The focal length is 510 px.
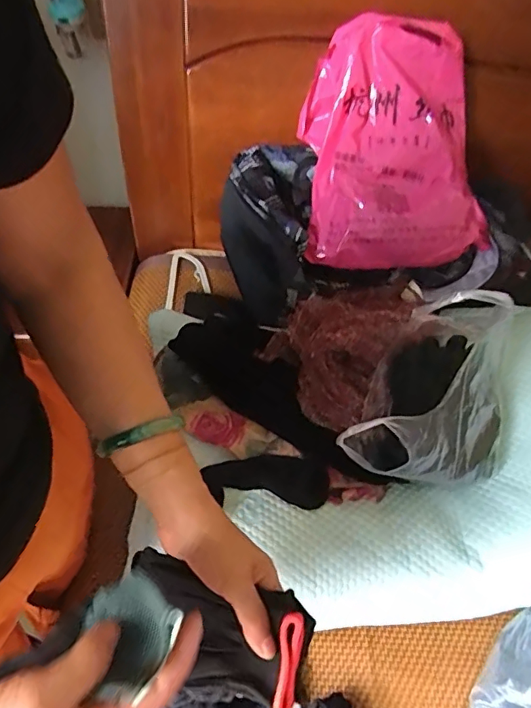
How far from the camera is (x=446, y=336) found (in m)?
0.664

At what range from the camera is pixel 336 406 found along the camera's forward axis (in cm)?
64.0

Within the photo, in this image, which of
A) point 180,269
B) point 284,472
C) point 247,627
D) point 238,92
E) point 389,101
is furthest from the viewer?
point 180,269

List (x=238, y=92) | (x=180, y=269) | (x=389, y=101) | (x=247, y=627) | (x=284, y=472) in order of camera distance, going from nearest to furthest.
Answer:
(x=247, y=627)
(x=284, y=472)
(x=389, y=101)
(x=238, y=92)
(x=180, y=269)

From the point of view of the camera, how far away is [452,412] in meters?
0.570

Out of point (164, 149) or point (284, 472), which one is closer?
point (284, 472)

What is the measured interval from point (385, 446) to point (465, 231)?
1.357 ft

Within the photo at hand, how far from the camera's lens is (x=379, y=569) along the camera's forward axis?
0.599 m

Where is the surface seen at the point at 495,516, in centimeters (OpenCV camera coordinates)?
(28.0, 19.9, 63.0)

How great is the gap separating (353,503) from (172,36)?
2.631 feet

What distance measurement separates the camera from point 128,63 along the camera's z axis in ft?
2.971

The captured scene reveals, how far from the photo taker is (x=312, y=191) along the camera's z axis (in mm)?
921

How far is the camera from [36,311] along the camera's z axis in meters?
0.364

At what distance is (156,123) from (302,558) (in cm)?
79.8

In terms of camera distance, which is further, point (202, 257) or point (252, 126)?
point (202, 257)

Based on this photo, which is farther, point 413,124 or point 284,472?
point 413,124

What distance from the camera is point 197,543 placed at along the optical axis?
1.236 ft

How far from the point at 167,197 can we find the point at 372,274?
1.571ft

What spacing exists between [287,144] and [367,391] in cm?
51.4

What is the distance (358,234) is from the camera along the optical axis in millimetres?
802

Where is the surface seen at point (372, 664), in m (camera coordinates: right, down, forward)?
(0.138, 0.399, 0.656)

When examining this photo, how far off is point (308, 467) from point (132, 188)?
701 mm

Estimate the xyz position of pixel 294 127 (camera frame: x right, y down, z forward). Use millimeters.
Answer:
(51, -412, 948)
